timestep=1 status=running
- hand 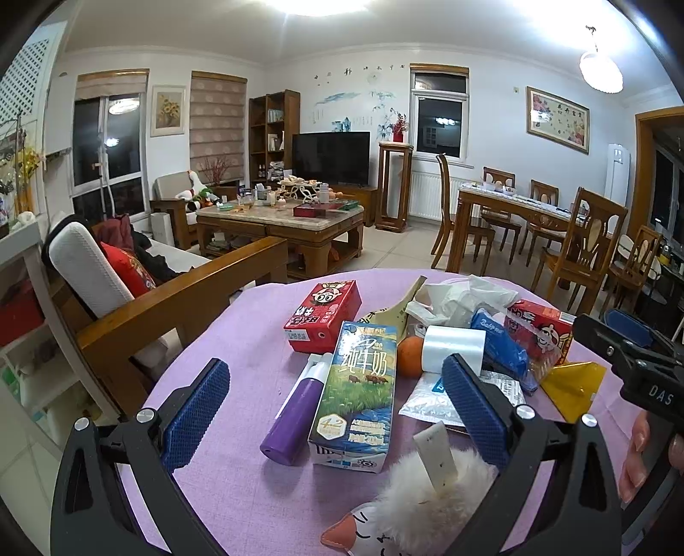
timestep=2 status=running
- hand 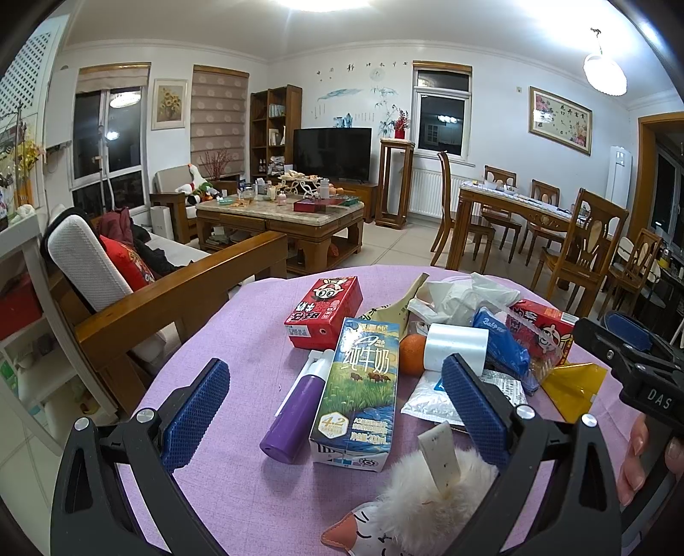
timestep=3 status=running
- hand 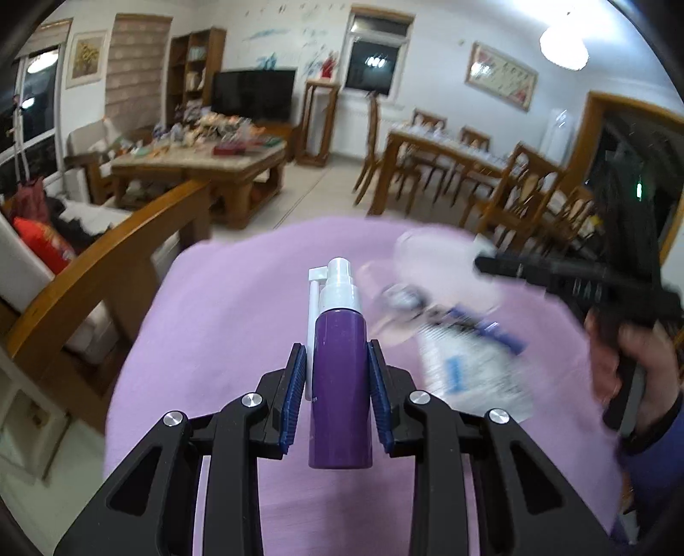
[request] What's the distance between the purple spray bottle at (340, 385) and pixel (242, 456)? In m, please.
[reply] 0.054
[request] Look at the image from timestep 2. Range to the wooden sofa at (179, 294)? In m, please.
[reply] 0.655
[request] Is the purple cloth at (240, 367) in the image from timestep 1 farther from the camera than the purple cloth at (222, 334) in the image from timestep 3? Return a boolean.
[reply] True
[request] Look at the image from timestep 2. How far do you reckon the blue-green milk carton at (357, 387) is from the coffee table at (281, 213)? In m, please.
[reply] 1.975
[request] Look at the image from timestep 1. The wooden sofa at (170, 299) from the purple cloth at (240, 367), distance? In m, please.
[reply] 0.509
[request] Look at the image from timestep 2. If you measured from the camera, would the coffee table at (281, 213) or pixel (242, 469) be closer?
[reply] pixel (242, 469)
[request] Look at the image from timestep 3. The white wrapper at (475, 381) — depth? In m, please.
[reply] 0.191
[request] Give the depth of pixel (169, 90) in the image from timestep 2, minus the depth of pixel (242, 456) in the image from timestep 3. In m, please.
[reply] 2.283
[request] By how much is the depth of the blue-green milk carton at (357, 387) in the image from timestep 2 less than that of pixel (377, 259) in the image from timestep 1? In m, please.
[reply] 2.449
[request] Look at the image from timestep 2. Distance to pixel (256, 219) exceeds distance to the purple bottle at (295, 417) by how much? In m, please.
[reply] 1.869
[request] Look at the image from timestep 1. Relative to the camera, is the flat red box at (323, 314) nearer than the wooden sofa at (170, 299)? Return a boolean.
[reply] True
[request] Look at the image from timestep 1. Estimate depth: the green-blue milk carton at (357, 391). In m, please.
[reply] 0.194
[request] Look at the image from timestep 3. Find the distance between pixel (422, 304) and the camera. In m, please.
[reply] 0.283
